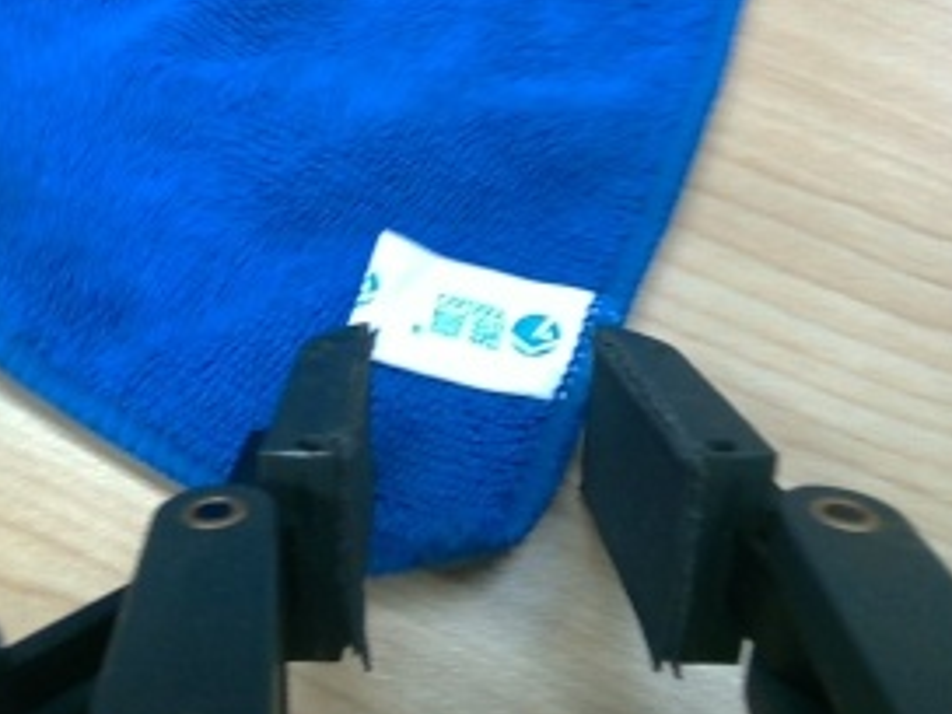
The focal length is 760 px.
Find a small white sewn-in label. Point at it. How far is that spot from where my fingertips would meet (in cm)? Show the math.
Where the fingertips would meet: at (475, 383), depth ≈ 11.2 cm
Small white sewn-in label: at (474, 327), depth ≈ 10.3 cm
Ahead = object depth - fingertip depth = 10.3 - 11.2 = -0.9 cm
Right of the fingertips ≈ -0.1 cm
Down from the fingertips ≈ -0.8 cm
Total distance = √(ahead² + right² + down²) = √((-0.9)² + (-0.1)² + (-0.8)²) = 1.2 cm
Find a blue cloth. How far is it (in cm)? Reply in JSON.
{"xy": [110, 120], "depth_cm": 12.6}
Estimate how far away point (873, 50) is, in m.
0.15
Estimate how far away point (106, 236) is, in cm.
11.1
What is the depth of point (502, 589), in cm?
10.6
